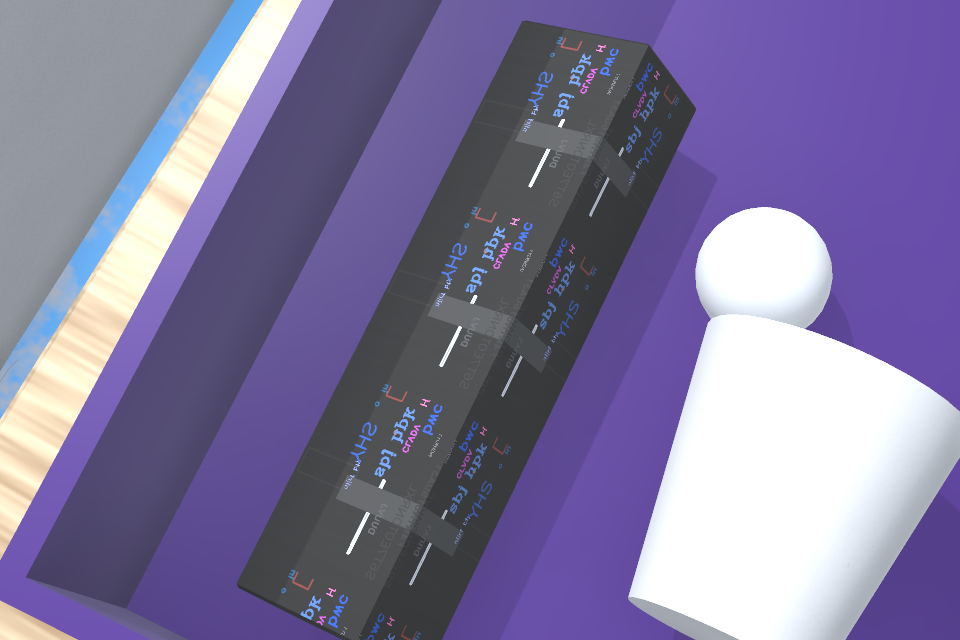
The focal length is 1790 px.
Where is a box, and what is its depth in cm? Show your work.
Pixel: (472, 339)
Endpoints: (387, 288), (566, 377)
Apparent size = √((566 - 387)² + (377 - 288)²) = 200 px
True size ≈ 5.7 cm
Depth = focal length · true size / apparent size = 1790 · 5.7 / 200 = 51.0 cm
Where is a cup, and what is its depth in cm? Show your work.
Pixel: (789, 485)
Endpoints: (668, 460), (912, 531)
Apparent size = √((912 - 668)² + (531 - 460)²) = 254 px
True size ≈ 6.7 cm
Depth = focal length · true size / apparent size = 1790 · 6.7 / 254 = 47.2 cm
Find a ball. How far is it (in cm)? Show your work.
Pixel: (764, 268)
Endpoints: (698, 258), (831, 272)
Apparent size = √((831 - 698)² + (272 - 258)²) = 134 px
True size ≈ 3.8 cm
Depth = focal length · true size / apparent size = 1790 · 3.8 / 134 = 50.8 cm
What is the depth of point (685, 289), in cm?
54.5
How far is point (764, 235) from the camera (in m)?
0.509
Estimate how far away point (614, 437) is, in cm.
53.5
